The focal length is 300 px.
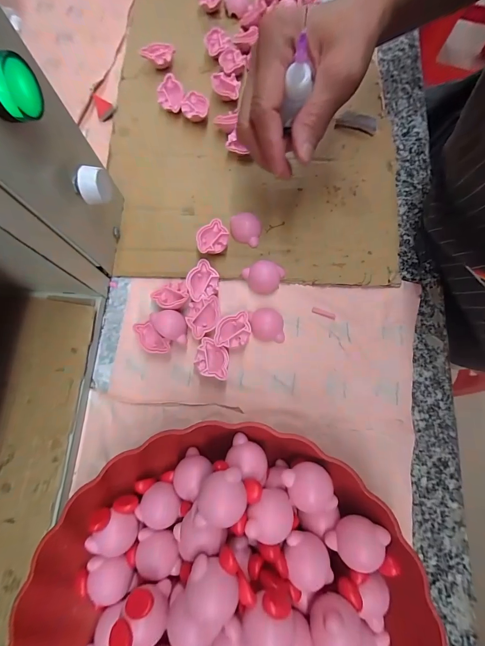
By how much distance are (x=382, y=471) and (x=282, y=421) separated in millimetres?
86

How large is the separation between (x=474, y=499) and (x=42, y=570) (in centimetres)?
141.5

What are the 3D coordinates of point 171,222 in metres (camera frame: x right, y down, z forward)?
(-0.068, -0.097, 0.284)

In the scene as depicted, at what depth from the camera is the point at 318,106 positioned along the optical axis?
0.632 feet

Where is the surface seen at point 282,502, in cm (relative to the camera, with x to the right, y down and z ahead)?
(2.5, 11.4, 18.7)

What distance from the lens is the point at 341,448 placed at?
0.234 meters

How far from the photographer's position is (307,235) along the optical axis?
278 millimetres

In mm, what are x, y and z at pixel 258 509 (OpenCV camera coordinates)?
(10, 114, 181)

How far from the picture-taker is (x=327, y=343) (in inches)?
10.07

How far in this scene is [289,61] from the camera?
0.184 metres

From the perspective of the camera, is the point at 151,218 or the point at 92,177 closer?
the point at 92,177

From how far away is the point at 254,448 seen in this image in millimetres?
204

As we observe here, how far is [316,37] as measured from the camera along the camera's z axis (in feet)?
0.589

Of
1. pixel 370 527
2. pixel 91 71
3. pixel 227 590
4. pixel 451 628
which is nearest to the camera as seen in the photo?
pixel 227 590

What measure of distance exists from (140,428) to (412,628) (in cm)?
21.7

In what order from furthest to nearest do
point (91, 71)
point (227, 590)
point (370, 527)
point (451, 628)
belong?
1. point (91, 71)
2. point (451, 628)
3. point (370, 527)
4. point (227, 590)

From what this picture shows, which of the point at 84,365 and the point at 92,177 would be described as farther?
the point at 84,365

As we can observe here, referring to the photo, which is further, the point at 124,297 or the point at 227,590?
the point at 124,297

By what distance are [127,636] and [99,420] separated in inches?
5.35

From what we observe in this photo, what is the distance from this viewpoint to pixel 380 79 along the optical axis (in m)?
0.332

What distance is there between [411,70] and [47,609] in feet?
1.911

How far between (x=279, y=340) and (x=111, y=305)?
0.156 metres

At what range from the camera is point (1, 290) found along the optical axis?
251mm
